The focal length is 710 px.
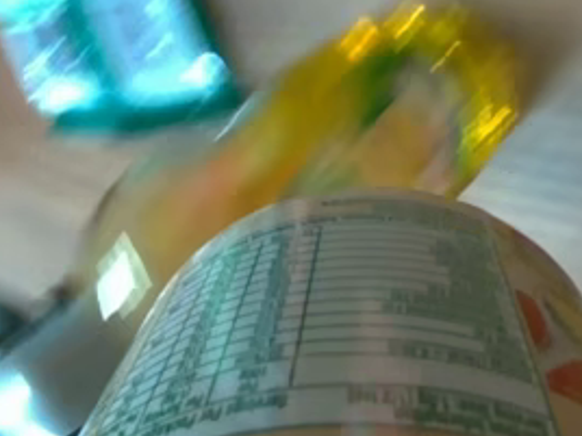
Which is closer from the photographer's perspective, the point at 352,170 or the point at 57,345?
the point at 57,345

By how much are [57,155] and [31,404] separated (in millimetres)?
340

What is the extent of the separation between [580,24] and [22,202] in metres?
0.463

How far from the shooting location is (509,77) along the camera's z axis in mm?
215

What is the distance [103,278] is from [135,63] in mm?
192

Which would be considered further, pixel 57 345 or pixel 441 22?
pixel 441 22

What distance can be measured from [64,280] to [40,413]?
0.467 m

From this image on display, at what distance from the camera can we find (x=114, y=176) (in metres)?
0.433

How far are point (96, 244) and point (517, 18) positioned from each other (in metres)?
0.134

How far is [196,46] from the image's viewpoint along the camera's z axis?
29.8 centimetres

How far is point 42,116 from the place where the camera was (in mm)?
447

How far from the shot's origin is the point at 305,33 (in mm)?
264

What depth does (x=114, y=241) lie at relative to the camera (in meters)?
0.163

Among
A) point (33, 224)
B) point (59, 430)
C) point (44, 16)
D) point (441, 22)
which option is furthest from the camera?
point (33, 224)

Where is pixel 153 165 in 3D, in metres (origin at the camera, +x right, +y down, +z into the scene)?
(-0.033, -0.013, 0.177)

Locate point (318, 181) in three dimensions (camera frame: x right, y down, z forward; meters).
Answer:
(0.007, -0.009, 0.180)

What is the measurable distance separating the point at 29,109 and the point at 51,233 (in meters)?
0.127

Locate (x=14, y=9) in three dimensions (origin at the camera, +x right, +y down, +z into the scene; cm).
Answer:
(-12.1, -9.2, 32.3)

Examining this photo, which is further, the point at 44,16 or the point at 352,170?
the point at 44,16

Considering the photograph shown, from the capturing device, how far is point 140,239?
0.162 meters

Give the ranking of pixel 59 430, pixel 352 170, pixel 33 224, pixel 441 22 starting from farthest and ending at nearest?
pixel 33 224, pixel 441 22, pixel 352 170, pixel 59 430

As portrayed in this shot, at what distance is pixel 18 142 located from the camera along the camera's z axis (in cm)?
49.6

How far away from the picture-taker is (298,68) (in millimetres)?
197
